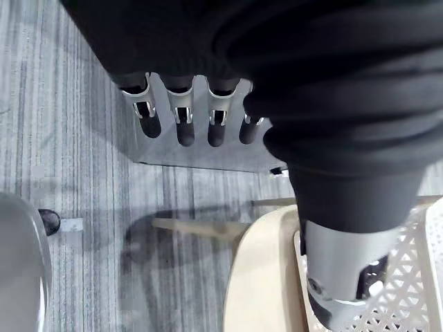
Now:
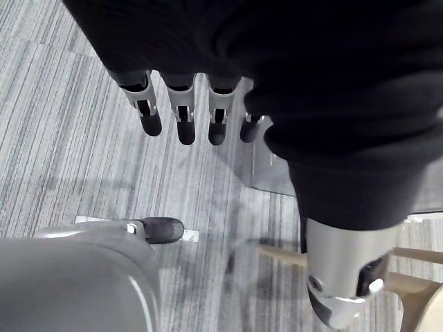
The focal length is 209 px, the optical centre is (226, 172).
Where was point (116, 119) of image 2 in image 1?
out of view
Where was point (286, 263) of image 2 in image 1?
[186, 231]
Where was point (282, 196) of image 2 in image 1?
[174, 168]
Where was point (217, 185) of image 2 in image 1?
[97, 164]
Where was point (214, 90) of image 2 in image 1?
on the gripper
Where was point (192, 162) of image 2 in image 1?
[59, 141]
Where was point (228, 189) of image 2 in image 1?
[112, 168]
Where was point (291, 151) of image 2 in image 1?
on the gripper
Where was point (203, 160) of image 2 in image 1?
[75, 137]
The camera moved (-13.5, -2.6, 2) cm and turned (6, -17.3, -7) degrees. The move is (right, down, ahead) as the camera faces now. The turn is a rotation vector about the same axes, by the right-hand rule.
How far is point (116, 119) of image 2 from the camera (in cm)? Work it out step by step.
Same point in image 1: out of view, so can't triangulate
Depth by eye ≈ 60.1 cm
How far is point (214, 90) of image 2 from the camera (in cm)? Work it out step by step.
Same point in image 1: it moves with the camera, so can't triangulate
Depth by eye ≈ 12.7 cm
